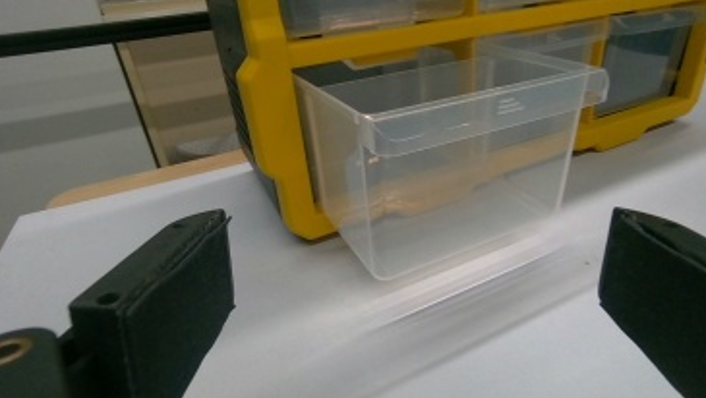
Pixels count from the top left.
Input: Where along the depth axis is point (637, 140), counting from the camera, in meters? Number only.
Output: 0.359
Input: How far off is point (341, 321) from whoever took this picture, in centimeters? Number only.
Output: 20.9
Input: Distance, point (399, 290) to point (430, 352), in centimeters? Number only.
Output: 4.4
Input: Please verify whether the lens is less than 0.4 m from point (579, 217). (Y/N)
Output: Y.
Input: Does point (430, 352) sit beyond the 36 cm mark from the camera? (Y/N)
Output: N.
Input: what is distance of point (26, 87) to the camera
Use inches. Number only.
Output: 47.8
